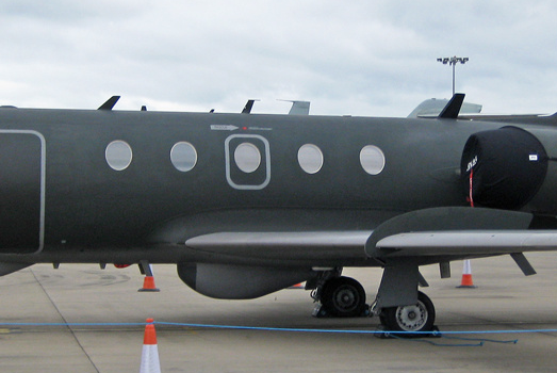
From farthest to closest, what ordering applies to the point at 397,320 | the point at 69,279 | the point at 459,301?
the point at 69,279
the point at 459,301
the point at 397,320

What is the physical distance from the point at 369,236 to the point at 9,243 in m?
4.92

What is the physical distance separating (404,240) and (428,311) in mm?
1461

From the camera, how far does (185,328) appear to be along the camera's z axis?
1449cm

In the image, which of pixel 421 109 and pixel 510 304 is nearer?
pixel 510 304

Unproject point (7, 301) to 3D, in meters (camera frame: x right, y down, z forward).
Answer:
(-5.04, 2.13, 18.75)

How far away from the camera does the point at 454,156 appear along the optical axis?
599 inches

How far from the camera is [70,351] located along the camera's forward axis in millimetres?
11819

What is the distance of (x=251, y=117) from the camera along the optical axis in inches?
585

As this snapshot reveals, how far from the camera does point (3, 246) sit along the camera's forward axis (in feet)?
45.0

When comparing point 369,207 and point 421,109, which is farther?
point 421,109

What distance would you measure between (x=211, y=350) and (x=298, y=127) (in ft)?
13.6

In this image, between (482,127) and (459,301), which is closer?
(482,127)

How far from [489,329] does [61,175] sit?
6.42 metres

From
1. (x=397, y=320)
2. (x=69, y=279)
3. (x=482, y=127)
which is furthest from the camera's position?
(x=69, y=279)

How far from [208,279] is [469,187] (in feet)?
13.5

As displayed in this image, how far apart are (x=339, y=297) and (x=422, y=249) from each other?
12.9 feet

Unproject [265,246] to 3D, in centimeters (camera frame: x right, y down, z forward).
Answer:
(-17, 79, 1315)

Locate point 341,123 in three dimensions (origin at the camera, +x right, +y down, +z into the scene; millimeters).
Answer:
(964, -972, 15192)

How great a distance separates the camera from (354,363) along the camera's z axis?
11.0 meters

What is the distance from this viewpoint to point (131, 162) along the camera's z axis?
1401 cm

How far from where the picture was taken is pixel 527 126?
16.2 m

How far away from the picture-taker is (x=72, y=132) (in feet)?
46.1
